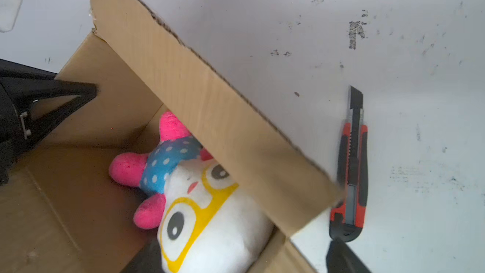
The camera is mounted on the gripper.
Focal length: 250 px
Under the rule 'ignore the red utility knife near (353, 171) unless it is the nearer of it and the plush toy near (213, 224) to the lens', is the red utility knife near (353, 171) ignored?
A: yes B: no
A: yes
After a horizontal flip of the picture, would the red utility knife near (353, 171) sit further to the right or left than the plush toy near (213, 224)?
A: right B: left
B: left
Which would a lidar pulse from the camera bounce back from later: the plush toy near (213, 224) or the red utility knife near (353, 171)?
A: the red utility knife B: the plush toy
A: the red utility knife
